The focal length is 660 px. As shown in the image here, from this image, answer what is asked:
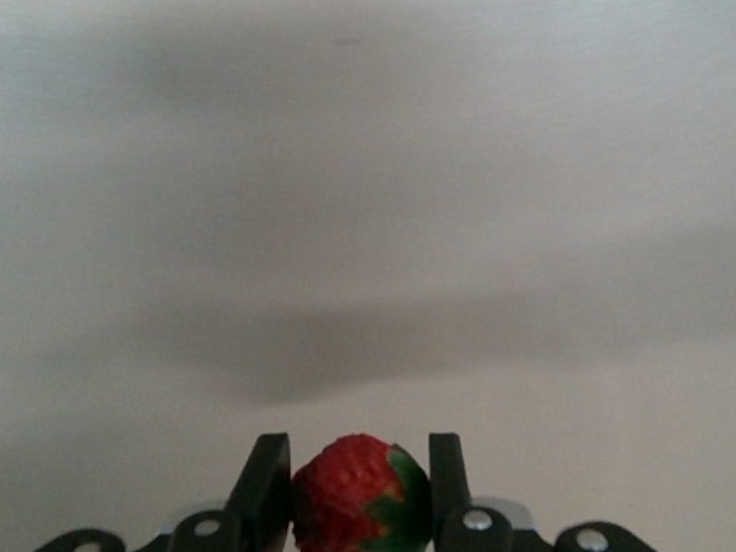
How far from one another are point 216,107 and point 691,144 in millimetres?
151

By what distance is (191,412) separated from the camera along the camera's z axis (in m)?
0.253

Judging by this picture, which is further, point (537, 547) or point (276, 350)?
point (276, 350)

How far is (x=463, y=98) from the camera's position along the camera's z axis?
0.200 m

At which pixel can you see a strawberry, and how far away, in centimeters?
(350, 508), 14.0 centimeters

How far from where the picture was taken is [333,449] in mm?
152

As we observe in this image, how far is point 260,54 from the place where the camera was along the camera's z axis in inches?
7.87

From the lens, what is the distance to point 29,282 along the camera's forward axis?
237 millimetres

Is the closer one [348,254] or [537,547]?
[537,547]

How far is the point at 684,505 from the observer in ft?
0.829

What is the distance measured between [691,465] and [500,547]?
0.555 feet

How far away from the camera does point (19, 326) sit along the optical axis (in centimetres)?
24.5

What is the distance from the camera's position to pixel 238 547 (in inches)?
4.56

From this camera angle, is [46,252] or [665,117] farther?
[46,252]

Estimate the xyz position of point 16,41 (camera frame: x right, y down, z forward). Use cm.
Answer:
(-11.1, -7.4, 20.5)

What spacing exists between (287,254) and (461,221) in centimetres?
6.0

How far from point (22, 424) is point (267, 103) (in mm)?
160

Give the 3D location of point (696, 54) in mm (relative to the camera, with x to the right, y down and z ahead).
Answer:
(100, -67, 189)
